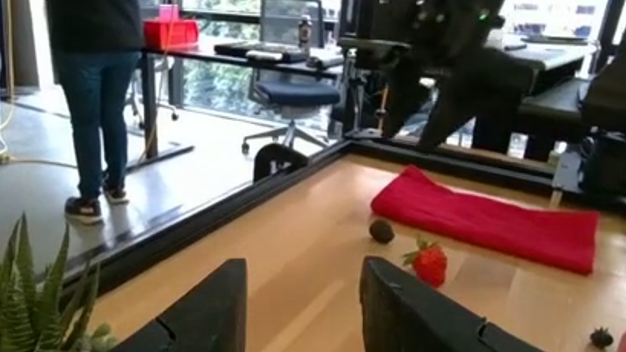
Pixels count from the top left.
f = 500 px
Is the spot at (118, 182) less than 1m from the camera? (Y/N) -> N
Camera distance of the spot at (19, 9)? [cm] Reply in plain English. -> The range from the camera to the spot at (19, 9) is 401.6cm.
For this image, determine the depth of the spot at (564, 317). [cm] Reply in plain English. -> The estimated depth of the spot at (564, 317) from the camera is 45.0cm.
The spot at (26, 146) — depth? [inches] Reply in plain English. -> Along the camera's viewing axis, the spot at (26, 146) is 124.9in out.
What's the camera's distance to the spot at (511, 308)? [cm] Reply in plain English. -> From where the picture was taken, the spot at (511, 308) is about 45.7cm away.
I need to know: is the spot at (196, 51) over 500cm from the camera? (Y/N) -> N
